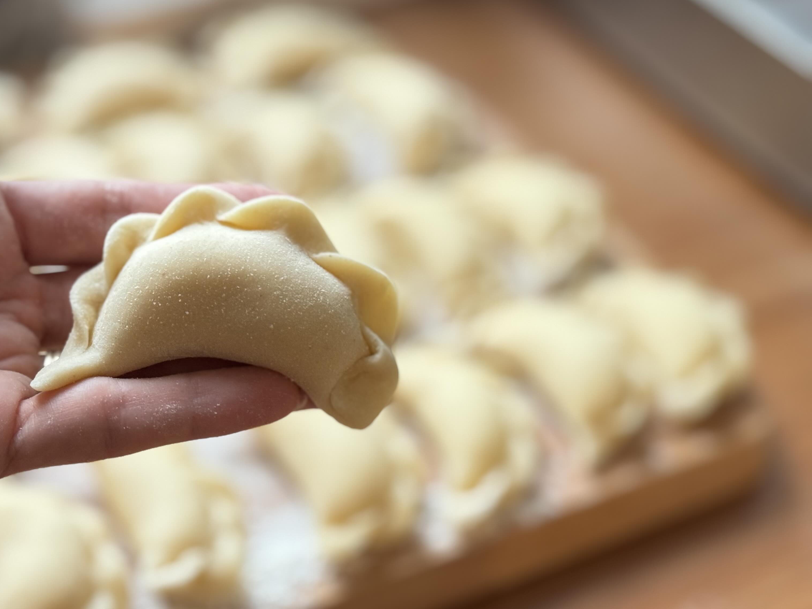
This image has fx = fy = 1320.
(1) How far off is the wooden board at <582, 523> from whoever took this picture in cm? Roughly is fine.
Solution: 41
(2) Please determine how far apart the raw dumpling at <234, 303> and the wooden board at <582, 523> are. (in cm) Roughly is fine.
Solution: 15
